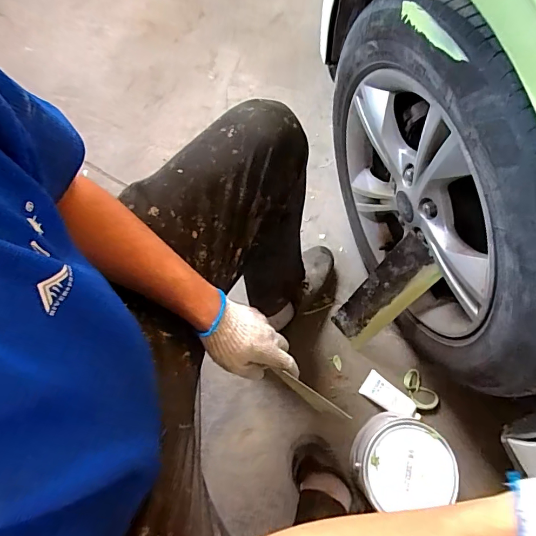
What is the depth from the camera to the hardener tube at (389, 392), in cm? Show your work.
Opposite edges: (363, 381), (420, 418)
Actual size across the view: about 13.5 cm
Size in pixels = sqrt((420 - 363)^2 + (418 - 381)^2) = 68 px
Focal length: about 410 px
Distance = focal length * actual size / size in pixels = 410 * 13.5 / 68 = 81.4 cm
